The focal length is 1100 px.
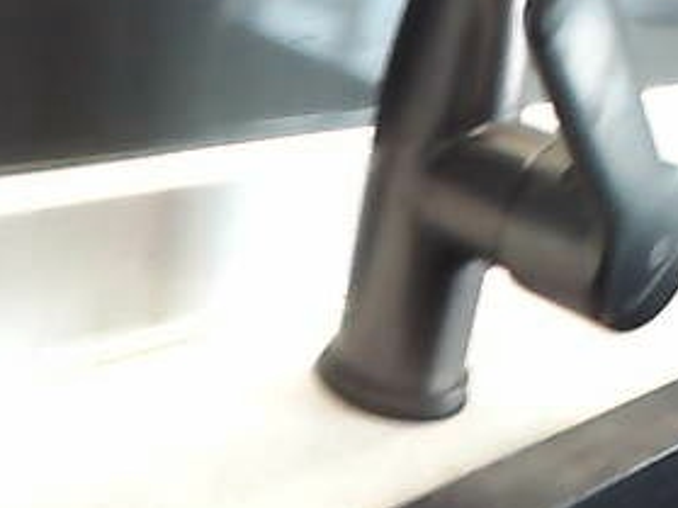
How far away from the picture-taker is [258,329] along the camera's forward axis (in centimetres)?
36.6

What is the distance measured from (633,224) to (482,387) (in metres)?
0.12

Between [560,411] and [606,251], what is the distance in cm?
10.6

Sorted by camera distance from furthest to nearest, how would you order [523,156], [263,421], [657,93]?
[657,93] > [263,421] > [523,156]

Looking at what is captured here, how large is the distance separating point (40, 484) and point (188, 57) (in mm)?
139

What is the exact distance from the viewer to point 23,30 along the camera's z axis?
0.985ft

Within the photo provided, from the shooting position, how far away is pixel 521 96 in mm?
298

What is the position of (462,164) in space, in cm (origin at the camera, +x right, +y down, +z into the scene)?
(3.2, -2.3, 28.6)

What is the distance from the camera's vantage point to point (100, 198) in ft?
1.04

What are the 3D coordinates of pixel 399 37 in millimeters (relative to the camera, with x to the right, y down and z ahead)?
(16, -57, 295)

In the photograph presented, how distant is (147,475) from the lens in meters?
0.28

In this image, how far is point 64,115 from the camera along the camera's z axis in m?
0.32

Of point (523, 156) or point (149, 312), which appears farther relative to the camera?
point (149, 312)

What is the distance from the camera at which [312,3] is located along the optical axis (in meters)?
0.37

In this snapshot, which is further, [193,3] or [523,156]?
[193,3]

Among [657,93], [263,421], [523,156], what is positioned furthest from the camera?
[657,93]

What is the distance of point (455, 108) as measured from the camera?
288 millimetres

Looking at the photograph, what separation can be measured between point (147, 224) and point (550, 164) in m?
0.12

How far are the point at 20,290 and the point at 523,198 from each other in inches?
5.67

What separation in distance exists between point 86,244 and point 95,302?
0.064ft

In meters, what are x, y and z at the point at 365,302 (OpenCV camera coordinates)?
(0.008, 0.014, 0.317)

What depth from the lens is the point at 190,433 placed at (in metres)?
0.30
